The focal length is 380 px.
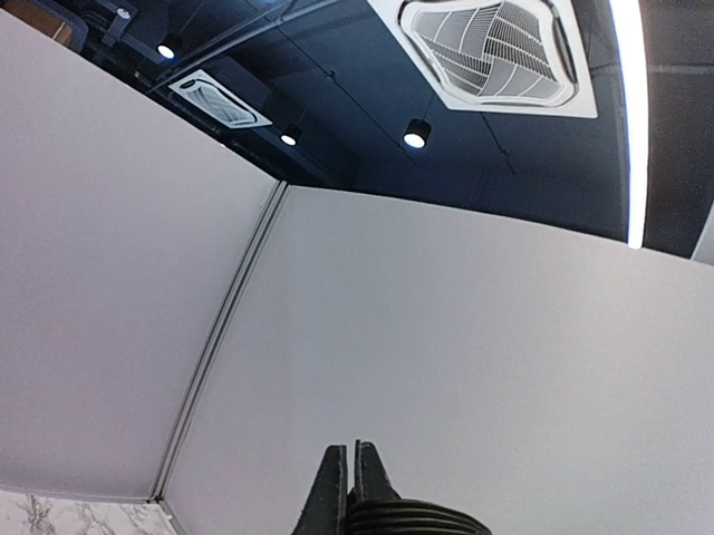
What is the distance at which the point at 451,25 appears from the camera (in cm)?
149.8

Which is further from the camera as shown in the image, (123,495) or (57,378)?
(123,495)

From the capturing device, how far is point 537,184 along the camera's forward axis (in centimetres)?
359.8

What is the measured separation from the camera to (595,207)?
314.8cm

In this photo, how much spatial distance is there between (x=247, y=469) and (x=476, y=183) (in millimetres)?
3936

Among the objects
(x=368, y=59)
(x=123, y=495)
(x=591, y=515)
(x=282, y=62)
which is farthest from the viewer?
(x=282, y=62)

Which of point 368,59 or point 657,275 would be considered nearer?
point 657,275

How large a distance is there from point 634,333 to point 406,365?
0.357 m

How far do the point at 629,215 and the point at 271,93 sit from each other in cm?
361.0

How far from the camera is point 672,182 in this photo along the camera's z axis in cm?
234.1

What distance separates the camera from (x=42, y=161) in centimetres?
56.5

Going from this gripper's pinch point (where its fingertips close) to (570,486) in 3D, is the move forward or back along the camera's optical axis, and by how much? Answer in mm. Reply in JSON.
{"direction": "forward", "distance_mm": 295}

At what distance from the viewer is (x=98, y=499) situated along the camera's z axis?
2.313 feet

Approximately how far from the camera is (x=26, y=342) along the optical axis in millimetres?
597

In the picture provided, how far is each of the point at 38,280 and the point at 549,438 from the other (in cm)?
93.4

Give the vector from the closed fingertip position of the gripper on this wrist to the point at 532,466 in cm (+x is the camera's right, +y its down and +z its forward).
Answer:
(25.0, 22.2, 33.8)

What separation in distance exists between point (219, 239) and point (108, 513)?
0.750 meters

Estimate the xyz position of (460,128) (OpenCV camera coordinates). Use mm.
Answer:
(1134, -1373, 3613)

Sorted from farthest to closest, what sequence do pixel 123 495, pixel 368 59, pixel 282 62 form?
1. pixel 282 62
2. pixel 368 59
3. pixel 123 495

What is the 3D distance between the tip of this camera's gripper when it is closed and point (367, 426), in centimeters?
56.2

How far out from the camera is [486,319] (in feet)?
1.826

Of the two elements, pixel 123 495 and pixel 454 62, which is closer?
pixel 123 495

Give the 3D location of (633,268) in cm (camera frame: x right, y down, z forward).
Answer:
(40.2, 0.5, 43.9)

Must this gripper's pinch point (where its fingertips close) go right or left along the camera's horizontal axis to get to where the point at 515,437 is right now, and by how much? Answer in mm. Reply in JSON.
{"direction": "right", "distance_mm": 232}

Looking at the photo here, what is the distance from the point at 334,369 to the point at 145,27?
3846mm

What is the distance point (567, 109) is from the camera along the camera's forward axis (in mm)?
1666

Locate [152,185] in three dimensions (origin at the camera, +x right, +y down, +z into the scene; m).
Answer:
(-0.423, -0.172, 0.750)
